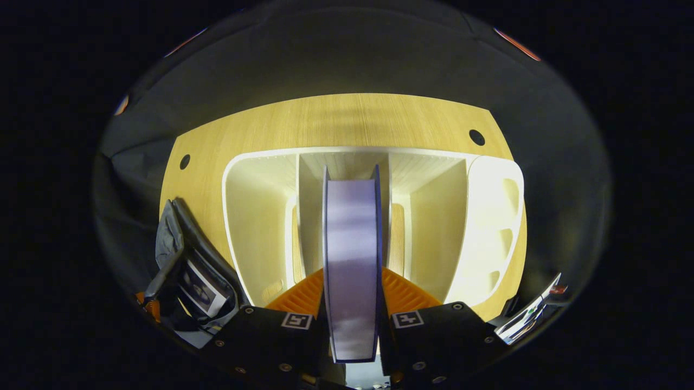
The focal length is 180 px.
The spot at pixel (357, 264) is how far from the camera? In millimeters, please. Around 110 millimeters.
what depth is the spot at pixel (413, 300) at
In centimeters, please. It's about 8.6 centimeters away.
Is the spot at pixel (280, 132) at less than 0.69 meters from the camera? yes
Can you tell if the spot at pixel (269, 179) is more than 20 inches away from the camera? no
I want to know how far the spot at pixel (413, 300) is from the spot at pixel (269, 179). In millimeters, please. approx 208 millimeters
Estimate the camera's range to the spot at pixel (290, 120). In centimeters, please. I'd say 35.3 centimeters.
